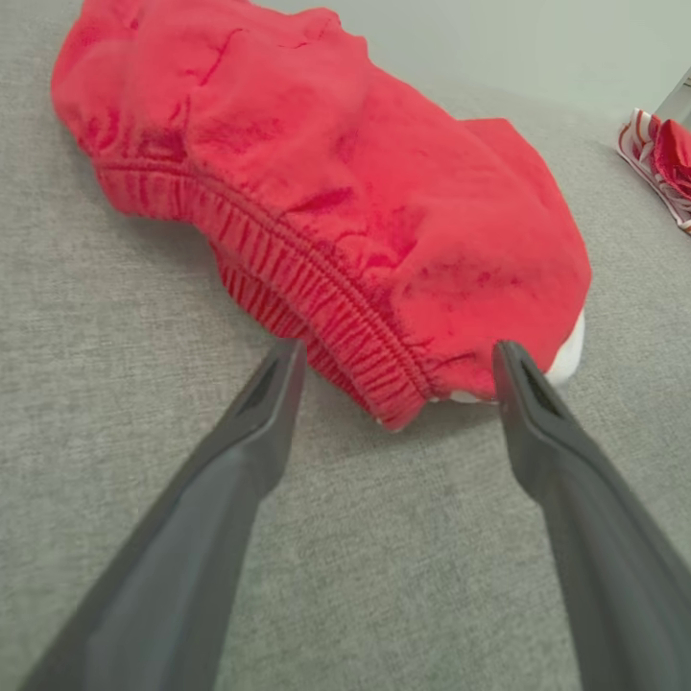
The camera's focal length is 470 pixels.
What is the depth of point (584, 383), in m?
0.20
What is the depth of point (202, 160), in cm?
11.9
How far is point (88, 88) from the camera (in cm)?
13.7
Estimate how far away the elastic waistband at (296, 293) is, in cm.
13.0
